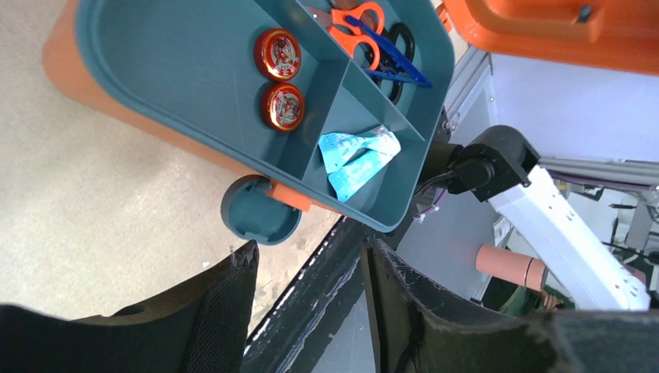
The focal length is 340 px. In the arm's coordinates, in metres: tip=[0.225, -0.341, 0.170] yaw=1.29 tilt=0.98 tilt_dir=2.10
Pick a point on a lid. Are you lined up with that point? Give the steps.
Lid: pixel (259, 219)
Spot straight below the gripper: (254, 223)
Gap right in the image ≈ 0.003 m
Gap up in the image ≈ 0.001 m
Image right, in the arm's axes = (cos(yaw), sin(yaw)) = (cos(1.29), sin(1.29)) = (0.277, 0.961)
Image up, in the arm's axes = (-sin(yaw), cos(yaw)) = (-0.961, 0.277)
Move = gap right × image right + gap up × image up = 0.003 × (0.277, 0.961) + 0.001 × (-0.961, 0.277) = (0.000, 0.003) m
Goal = tip + move = (0.225, -0.341) + (0.000, 0.003) = (0.225, -0.338) m
Length of the move = √(0.000² + 0.003²) = 0.003 m
Lined up (within 0.02 m)? 0.003 < 0.02, so yes
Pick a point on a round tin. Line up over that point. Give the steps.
Round tin: pixel (277, 54)
Spot straight below the gripper: (254, 223)
Gap right in the image ≈ 0.010 m
Gap up in the image ≈ 0.087 m
Image right, in the arm's axes = (cos(yaw), sin(yaw)) = (cos(1.29), sin(1.29)) = (0.277, 0.961)
Image up, in the arm's axes = (-sin(yaw), cos(yaw)) = (-0.961, 0.277)
Move = gap right × image right + gap up × image up = 0.010 × (0.277, 0.961) + 0.087 × (-0.961, 0.277) = (-0.081, 0.034) m
Goal = tip + move = (0.225, -0.341) + (-0.081, 0.034) = (0.144, -0.307) m
Length of the move = √((-0.081)² + 0.034²) = 0.088 m
Lined up already (within 0.02 m)? 0.088 ≥ 0.02, so no
